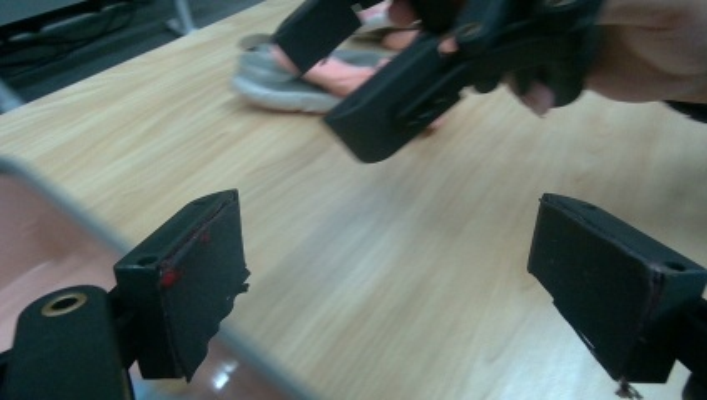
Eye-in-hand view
What distance is pixel (279, 127) from the camera at (centimeters)? Answer: About 34.7 cm from the camera.
Please report the distance between the lens and pixel (614, 140). Report lengths in centimeters. Answer: About 34.7 cm.
Measure how far pixel (614, 140) and pixel (371, 107) are from each other. Report lengths in centimeters. Answer: Roughly 34.5 cm in a straight line.
Estimate how far from the lens pixel (424, 104) is. Report lengths in centimeters. Answer: Maybe 11.3 cm.
Need the farther of pixel (627, 184) and pixel (371, 107) from the camera. Answer: Pixel (627, 184) is the farther one.
How far does the camera sit from pixel (679, 312) (centimeters)? Answer: Around 6.3 cm.
Work out how far pixel (377, 152) is from the camera's viewpoint. Report lengths in centimeters. Answer: About 11.9 cm from the camera.
